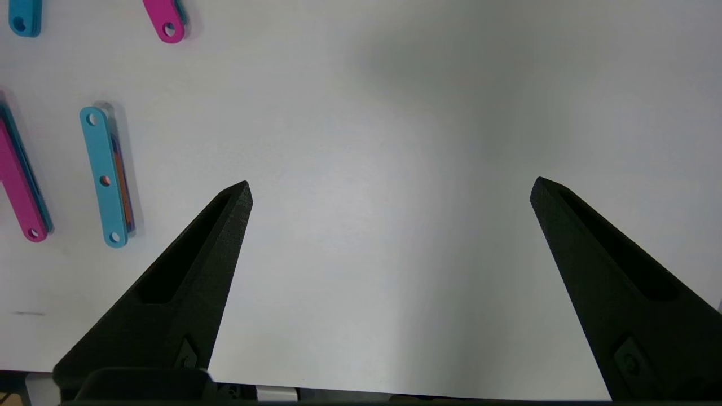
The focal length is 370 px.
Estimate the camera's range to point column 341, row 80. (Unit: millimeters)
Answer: 274
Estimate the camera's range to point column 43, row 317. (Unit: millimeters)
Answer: 362
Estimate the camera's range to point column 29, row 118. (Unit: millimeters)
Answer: 302
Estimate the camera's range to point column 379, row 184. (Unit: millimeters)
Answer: 294
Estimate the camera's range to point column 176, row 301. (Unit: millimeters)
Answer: 79
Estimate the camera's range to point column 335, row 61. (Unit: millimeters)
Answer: 270
